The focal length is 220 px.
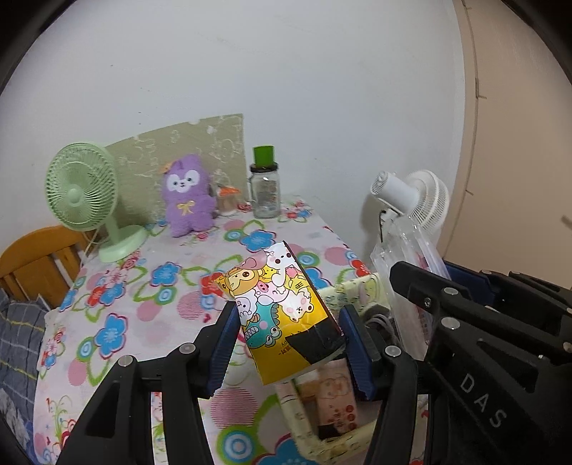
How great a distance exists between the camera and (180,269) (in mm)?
414

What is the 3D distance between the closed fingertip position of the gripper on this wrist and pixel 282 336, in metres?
0.03

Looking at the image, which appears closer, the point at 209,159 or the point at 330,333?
the point at 330,333

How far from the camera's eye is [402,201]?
0.64 meters

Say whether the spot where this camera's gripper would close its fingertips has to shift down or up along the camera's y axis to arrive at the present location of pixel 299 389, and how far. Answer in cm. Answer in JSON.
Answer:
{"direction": "down", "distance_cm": 9.0}

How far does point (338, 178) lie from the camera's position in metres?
0.74

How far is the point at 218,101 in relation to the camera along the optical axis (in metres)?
0.49

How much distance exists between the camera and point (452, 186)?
912mm

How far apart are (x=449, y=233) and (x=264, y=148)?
1096 millimetres

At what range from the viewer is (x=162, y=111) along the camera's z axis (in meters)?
0.45

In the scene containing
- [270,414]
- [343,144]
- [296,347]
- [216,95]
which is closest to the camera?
[296,347]

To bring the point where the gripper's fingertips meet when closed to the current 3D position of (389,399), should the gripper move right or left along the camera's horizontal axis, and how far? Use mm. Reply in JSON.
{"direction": "right", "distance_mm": 31}

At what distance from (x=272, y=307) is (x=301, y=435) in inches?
3.96

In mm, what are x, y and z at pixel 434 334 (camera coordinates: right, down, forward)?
(47, 27, 56)

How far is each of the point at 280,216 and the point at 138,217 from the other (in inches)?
18.21

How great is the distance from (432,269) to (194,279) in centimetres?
39.0

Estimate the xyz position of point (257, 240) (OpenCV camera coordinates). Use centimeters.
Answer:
(-7.1, -2.2, 49.5)

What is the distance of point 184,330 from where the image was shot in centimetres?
29.5

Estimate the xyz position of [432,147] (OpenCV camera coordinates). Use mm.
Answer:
(659, -466, 767)

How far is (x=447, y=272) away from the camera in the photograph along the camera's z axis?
0.332 feet

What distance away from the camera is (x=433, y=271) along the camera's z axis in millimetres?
105

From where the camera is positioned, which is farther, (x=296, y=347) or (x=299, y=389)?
(x=299, y=389)

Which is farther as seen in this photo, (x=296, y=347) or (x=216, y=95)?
(x=216, y=95)

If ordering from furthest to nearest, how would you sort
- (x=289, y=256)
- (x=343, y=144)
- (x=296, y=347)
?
(x=343, y=144) → (x=289, y=256) → (x=296, y=347)

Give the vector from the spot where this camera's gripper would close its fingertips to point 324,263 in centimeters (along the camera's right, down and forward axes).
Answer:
(6.9, -0.8, 29.1)

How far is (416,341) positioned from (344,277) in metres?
0.26

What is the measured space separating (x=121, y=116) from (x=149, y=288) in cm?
49.8
